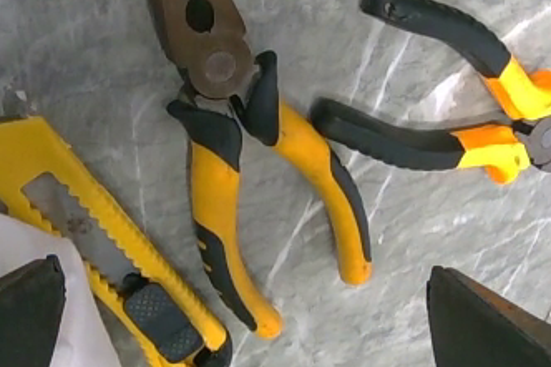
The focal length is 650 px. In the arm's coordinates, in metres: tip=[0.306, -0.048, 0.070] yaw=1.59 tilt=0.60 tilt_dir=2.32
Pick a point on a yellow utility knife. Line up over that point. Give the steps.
Yellow utility knife: pixel (92, 248)
Spot straight below the gripper: (161, 173)
Offset right in the image ≈ -0.024 m
Offset up in the image ≈ -0.017 m
Image right, in the arm's axes = (cos(yaw), sin(yaw)) = (cos(1.59), sin(1.59)) = (-0.019, 1.000)
Image up, in the arm's axes = (-sin(yaw), cos(yaw)) = (-1.000, -0.019)
Move = offset right · image right + offset up · image up = -0.024 · (-0.019, 1.000) + (-0.017) · (-1.000, -0.019) = (0.017, -0.024) m
Target = tip + move = (0.306, -0.048) + (0.017, -0.024) = (0.323, -0.072) m
Distance to move = √(0.017² + (-0.024)²) = 0.029 m
Lined up before the move (within 0.02 m)? 0.029 ≥ 0.02, so no
